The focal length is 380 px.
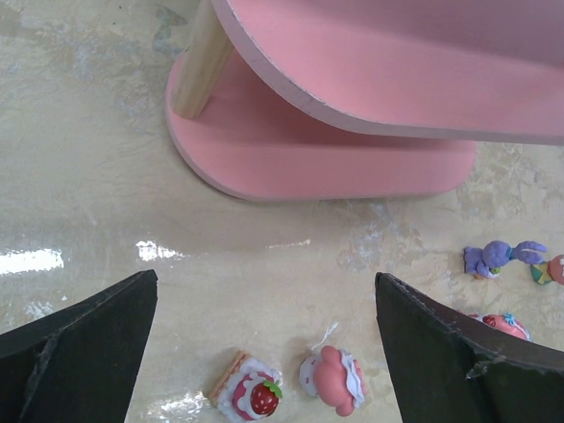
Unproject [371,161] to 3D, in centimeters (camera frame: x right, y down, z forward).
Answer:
(9.8, -5.4, 41.1)

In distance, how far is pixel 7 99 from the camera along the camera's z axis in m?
0.305

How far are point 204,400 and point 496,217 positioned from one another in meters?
0.450

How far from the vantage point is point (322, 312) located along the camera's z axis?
14.89 inches

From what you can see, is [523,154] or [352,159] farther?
[523,154]

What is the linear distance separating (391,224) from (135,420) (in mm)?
324

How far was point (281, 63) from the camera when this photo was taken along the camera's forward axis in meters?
0.186

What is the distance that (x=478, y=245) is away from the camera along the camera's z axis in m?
0.495

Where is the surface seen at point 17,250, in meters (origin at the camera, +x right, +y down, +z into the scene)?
(-0.202, 0.030, 0.284)

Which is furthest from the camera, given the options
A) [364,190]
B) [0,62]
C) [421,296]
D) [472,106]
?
[364,190]

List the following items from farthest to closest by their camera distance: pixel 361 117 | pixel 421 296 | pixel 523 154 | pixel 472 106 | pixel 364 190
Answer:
1. pixel 523 154
2. pixel 364 190
3. pixel 472 106
4. pixel 361 117
5. pixel 421 296

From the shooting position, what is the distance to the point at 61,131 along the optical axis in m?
0.317

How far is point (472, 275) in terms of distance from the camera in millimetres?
477

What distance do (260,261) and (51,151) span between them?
8.04 inches

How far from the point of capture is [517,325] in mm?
413

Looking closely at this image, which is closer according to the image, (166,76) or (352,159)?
(166,76)

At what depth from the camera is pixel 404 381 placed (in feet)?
0.368

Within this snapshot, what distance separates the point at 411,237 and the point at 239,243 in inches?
8.53

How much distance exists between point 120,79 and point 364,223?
0.950 feet

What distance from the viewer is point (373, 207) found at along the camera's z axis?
1.431 feet

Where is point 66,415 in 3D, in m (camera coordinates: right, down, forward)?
(-0.050, 0.048, 0.086)

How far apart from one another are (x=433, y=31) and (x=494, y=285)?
377 millimetres

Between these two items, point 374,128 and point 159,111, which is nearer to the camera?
point 374,128
